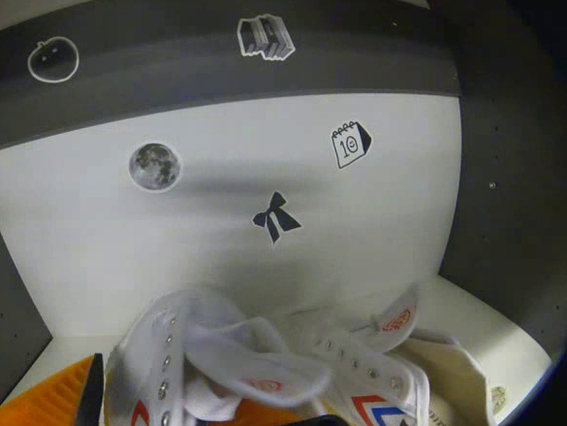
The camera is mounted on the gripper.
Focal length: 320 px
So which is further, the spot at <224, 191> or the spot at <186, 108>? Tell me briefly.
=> The spot at <224, 191> is further.
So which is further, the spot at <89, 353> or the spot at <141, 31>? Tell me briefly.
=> The spot at <89, 353> is further.
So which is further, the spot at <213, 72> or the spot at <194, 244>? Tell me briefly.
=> The spot at <194, 244> is further.
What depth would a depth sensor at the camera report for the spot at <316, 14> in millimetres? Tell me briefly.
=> It's 201 mm away.
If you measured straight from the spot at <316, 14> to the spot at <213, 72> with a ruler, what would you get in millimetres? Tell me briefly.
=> The distance is about 106 mm.
